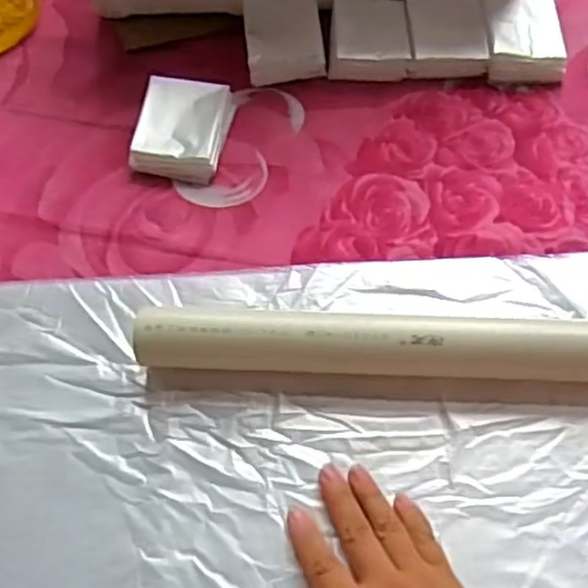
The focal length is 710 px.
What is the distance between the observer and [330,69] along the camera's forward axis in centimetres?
59.1

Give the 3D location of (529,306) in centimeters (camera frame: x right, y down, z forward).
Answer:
(16.2, 0.9, 47.7)

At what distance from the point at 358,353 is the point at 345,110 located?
23.5 cm

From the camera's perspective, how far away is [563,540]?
15.91 inches

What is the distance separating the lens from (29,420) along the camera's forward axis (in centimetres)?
46.8

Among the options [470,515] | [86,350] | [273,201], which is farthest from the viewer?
[273,201]

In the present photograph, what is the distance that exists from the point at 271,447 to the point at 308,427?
26 millimetres

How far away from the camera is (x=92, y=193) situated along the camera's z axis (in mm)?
547

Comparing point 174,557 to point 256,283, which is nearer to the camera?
point 174,557

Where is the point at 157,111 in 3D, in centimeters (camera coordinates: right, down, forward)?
(-10.8, -14.5, 56.2)

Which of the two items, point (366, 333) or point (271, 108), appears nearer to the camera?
point (366, 333)

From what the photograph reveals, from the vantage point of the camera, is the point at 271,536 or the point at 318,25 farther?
the point at 318,25

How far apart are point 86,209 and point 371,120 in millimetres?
236

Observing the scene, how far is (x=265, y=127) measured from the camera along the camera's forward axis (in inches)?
22.64

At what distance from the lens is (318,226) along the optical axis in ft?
1.72

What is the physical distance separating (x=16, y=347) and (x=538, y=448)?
13.73 inches

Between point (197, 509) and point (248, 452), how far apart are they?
44mm

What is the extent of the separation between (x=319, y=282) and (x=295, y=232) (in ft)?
0.15

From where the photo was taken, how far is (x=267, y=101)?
0.59 m

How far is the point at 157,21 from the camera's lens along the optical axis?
631mm

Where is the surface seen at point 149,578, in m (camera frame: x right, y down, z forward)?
(-0.082, 0.162, 0.416)

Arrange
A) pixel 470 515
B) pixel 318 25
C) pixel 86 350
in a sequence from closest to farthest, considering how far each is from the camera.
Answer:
pixel 470 515 → pixel 86 350 → pixel 318 25

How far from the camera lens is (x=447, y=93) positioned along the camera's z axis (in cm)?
58.0
